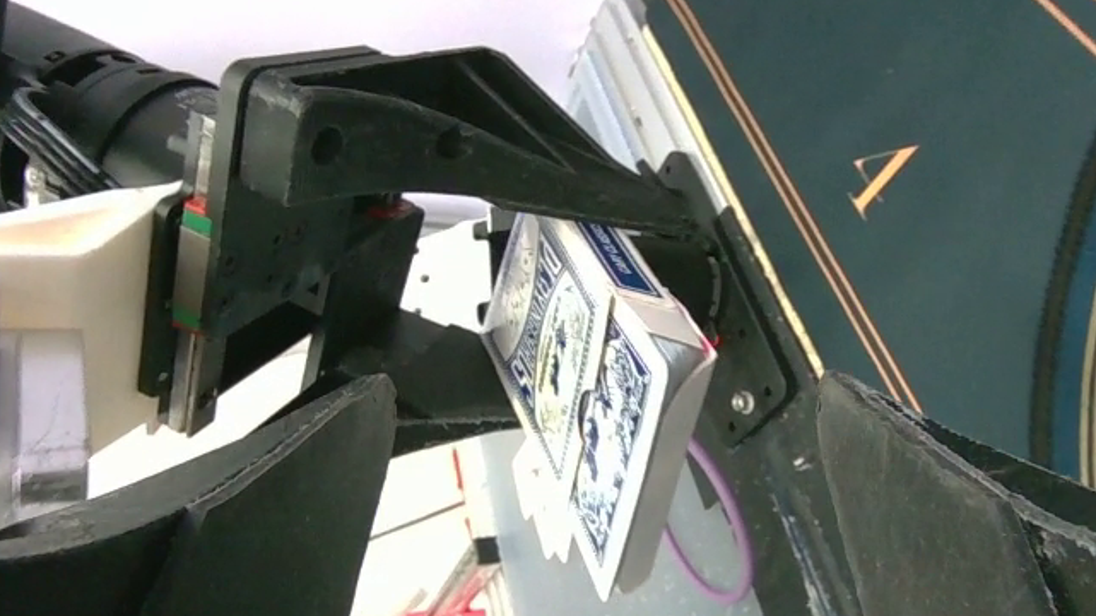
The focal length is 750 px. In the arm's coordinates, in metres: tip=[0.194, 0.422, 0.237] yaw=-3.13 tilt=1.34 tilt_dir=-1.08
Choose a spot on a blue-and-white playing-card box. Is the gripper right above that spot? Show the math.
Blue-and-white playing-card box: pixel (601, 349)
Spot straight below the gripper: (597, 427)
Gap right in the image ≈ -0.016 m
Gap up in the image ≈ 0.019 m
Image right, in the arm's axes = (cos(yaw), sin(yaw)) = (cos(-3.13), sin(-3.13)) = (-1.000, -0.012)
Image up, in the arm's axes = (-sin(yaw), cos(yaw)) = (0.012, -1.000)
Move = gap right · image right + gap up · image up = -0.016 · (-1.000, -0.012) + 0.019 · (0.012, -1.000) = (0.016, -0.019) m
New position = tip + move = (0.194, 0.422) + (0.016, -0.019) = (0.210, 0.403) m
Length of the move = √(0.016² + (-0.019)²) = 0.025 m
Lined up (within 0.02 m)? 0.025 ≥ 0.02, so no
